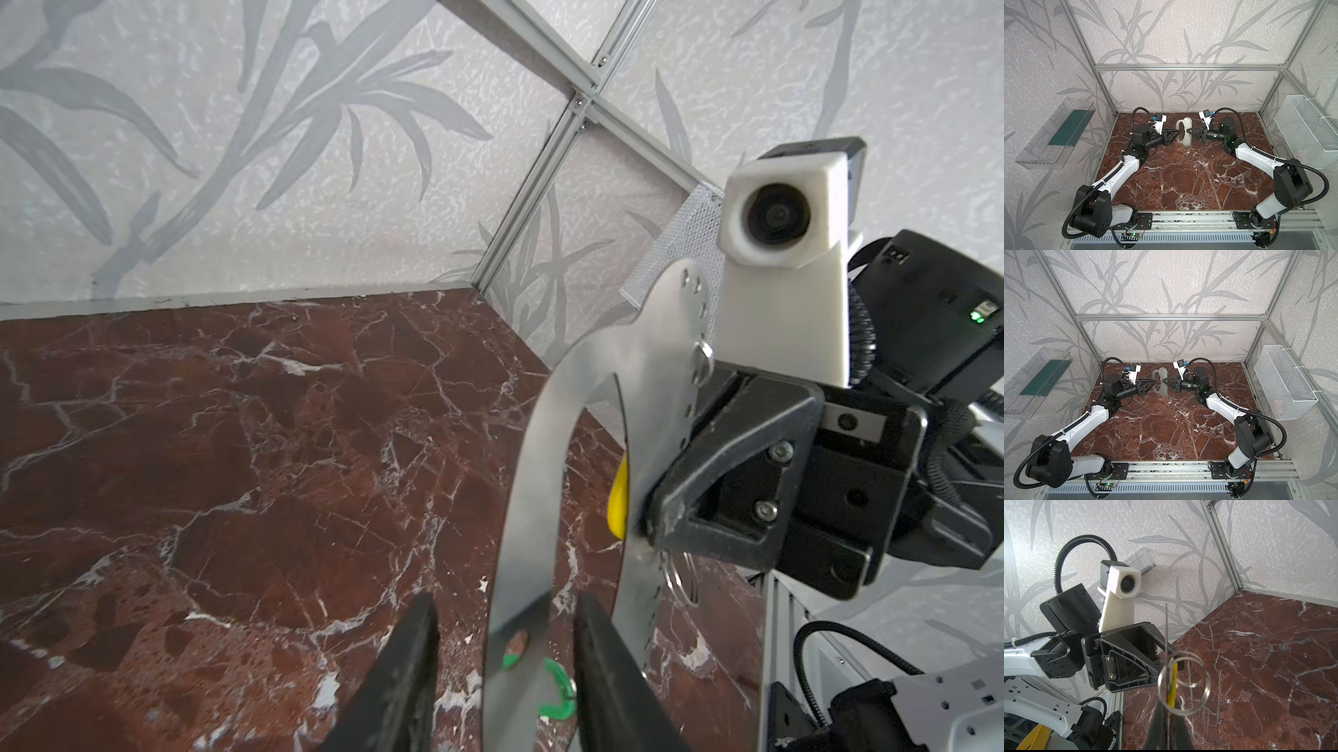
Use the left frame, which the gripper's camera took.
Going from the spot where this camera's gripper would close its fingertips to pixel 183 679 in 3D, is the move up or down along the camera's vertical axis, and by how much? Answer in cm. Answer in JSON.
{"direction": "down", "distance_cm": 12.2}

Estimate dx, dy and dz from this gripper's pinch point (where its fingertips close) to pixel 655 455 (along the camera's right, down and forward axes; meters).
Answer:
(0.043, -0.030, 0.023)

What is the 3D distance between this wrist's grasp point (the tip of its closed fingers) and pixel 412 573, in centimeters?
31.8

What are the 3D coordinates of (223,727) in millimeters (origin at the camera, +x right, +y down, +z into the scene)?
(-167, 197, 253)

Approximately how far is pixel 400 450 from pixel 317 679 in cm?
21.3

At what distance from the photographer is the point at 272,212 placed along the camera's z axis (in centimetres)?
48.8

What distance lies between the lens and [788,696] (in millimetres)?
519

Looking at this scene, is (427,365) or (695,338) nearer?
(695,338)

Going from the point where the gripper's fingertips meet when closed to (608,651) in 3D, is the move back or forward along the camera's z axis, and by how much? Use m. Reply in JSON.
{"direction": "back", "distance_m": 0.021}

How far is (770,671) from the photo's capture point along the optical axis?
1.780 feet

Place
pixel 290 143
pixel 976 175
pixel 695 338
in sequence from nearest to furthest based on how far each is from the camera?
1. pixel 695 338
2. pixel 290 143
3. pixel 976 175

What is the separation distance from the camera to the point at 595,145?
0.739 metres

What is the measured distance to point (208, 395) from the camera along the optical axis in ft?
1.281

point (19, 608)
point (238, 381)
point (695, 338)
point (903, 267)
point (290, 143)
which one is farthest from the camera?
point (290, 143)

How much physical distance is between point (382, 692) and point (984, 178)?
794 millimetres

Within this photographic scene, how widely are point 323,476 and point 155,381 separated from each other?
16.1cm

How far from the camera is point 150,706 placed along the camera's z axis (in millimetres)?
244

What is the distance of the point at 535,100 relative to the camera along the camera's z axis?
67.1cm

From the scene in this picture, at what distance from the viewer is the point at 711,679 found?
0.484m

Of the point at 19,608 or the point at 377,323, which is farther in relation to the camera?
the point at 377,323

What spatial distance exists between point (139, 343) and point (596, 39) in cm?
72.7

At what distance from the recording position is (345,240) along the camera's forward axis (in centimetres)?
59.2

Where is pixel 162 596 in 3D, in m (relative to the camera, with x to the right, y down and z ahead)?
(-0.223, 0.135, 0.279)

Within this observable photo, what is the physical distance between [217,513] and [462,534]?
0.711ft

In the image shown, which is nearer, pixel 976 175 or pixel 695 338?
pixel 695 338

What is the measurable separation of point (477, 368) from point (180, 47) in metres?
0.453

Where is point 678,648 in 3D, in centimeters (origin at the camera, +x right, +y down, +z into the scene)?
(20.6, 29.6, 49.1)
